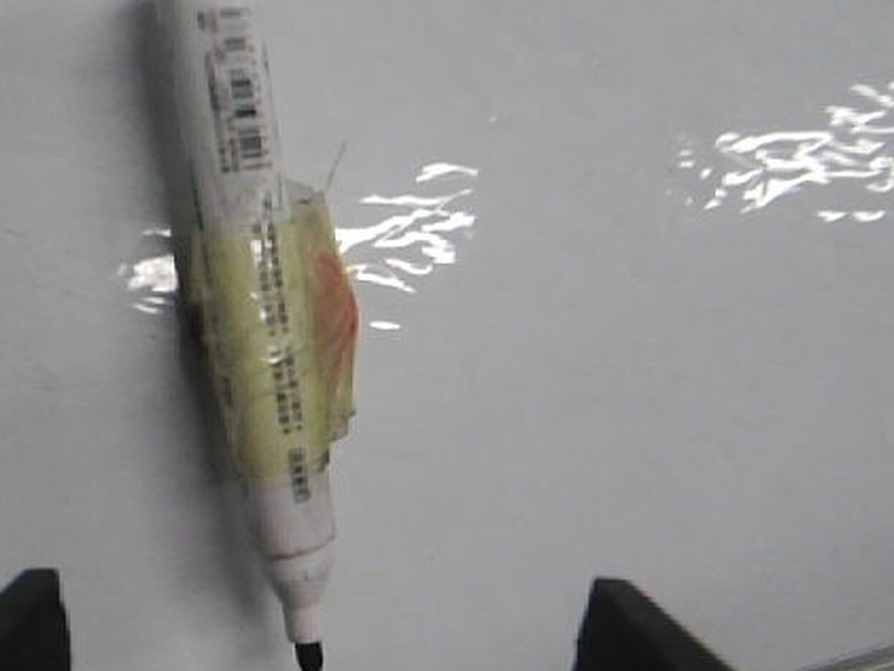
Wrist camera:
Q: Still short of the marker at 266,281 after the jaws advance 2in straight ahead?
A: Yep
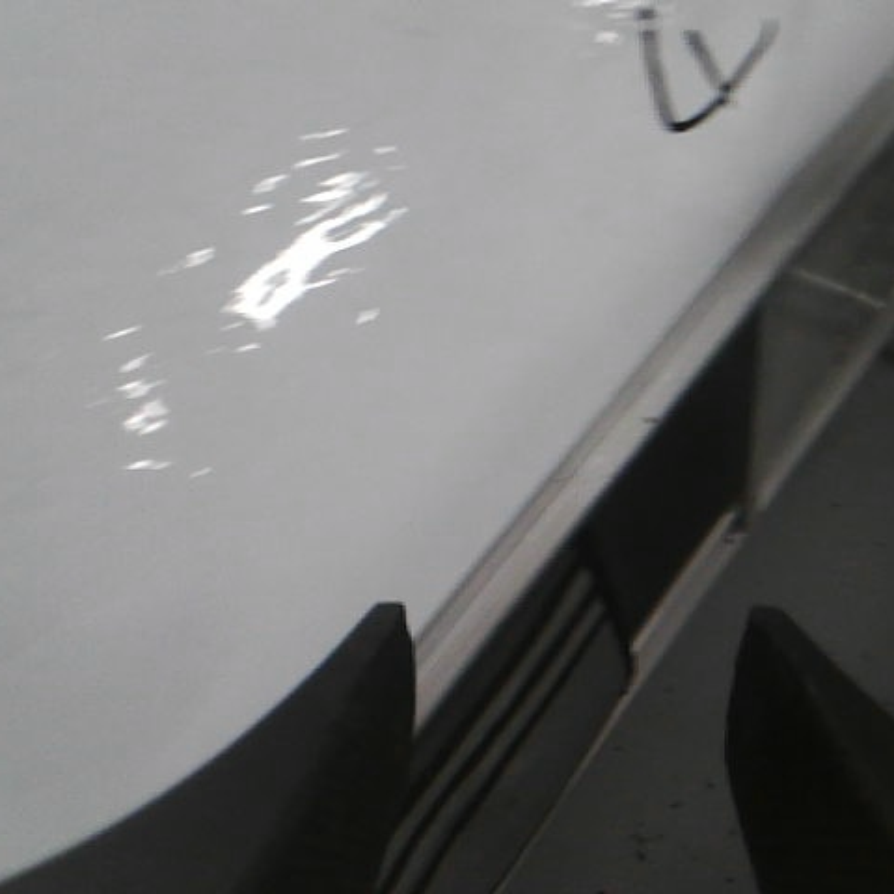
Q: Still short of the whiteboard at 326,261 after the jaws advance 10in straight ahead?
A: Nope
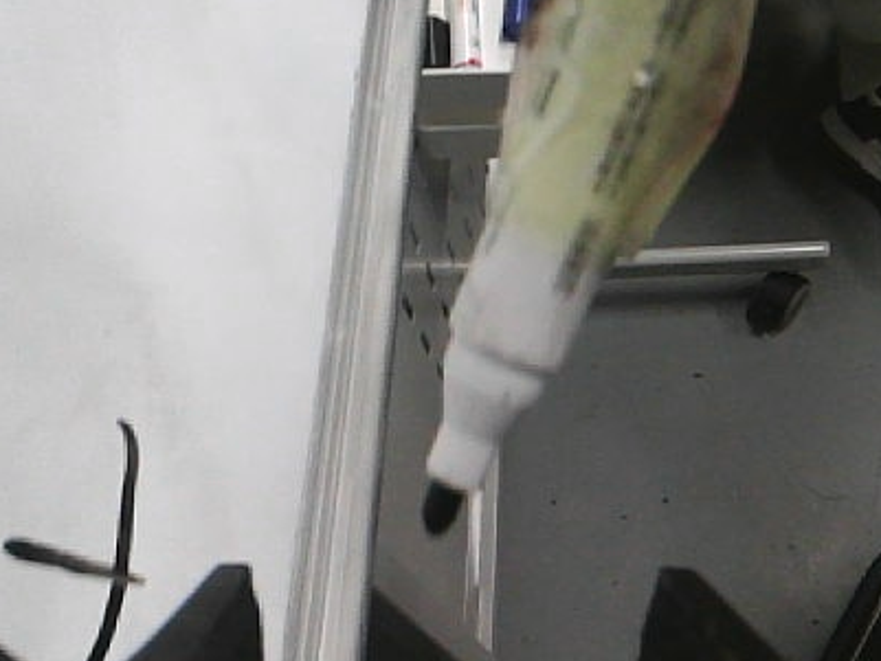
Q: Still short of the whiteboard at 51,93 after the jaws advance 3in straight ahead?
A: Yep
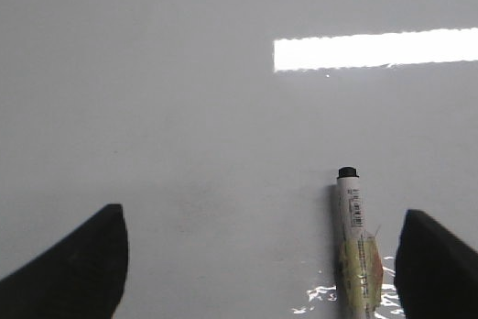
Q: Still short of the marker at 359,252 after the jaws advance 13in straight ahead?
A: Nope
